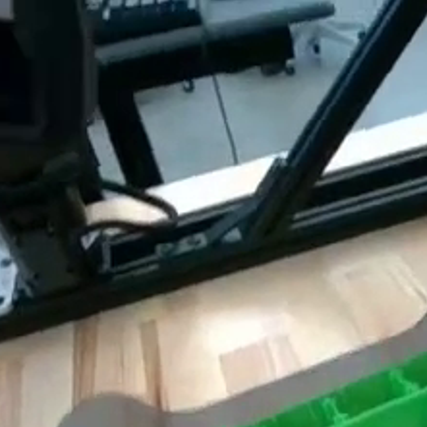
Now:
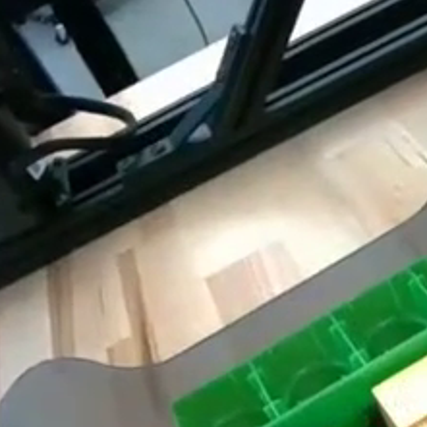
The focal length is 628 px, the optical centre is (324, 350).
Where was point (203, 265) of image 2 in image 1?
[217, 344]
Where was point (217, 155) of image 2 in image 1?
[242, 254]
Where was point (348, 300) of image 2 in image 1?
[342, 387]
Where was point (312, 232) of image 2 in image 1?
[314, 332]
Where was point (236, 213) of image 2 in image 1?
[252, 306]
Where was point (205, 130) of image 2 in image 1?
[237, 233]
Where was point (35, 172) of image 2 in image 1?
[86, 242]
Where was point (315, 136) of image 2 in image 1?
[328, 254]
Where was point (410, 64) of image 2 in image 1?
[413, 211]
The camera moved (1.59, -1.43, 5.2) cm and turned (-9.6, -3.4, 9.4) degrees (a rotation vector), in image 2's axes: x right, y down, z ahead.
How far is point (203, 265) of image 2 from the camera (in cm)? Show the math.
Same point in image 1: (217, 344)
Lens distortion: small
Without the rotation = (217, 344) rotated by (9.6, 3.4, -9.4) degrees = (246, 253)
Shift in x = 246 - 203 = 43 px
Pixels from centre = 246 - 324 = -78 px
Depth = (focal length · move right - pixels from centre · move ahead) / shift = (628 · 1.59 - (-78) · 5.2) / 43 = (998.52 - (-405.6)) / 43 = 1404.12 / 43 = 32.7 cm
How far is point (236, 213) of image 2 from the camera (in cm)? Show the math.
Same point in image 1: (252, 306)
Lens distortion: small
Without the rotation = (252, 306) rotated by (9.6, 3.4, -9.4) degrees = (273, 209)
Shift in x = 273 - 236 = 37 px
Pixels from centre = 273 - 324 = -51 px
Depth = (focal length · move right - pixels from centre · move ahead) / shift = (628 · 1.59 - (-51) · 5.2) / 37 = (998.52 - (-265.2)) / 37 = 1263.72 / 37 = 34.2 cm
